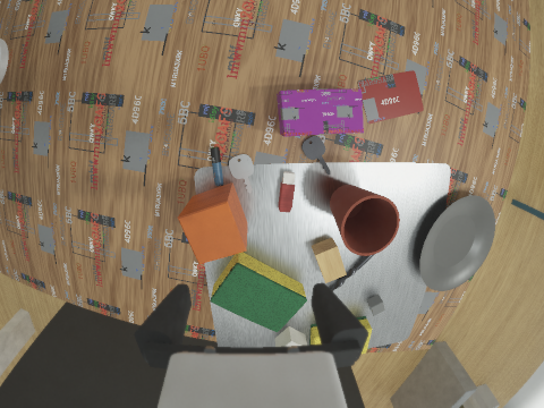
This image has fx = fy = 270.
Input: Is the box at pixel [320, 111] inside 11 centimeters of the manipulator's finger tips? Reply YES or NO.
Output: NO
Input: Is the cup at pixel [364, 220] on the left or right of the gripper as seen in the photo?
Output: Right
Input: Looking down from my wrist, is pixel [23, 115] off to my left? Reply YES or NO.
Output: YES
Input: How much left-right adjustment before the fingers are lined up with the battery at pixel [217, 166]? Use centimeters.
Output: Left: 3.8 centimeters
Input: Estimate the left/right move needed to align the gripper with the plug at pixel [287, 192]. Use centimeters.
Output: Right: 4.2 centimeters
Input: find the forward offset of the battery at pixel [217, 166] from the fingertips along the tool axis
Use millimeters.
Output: About 180 millimeters
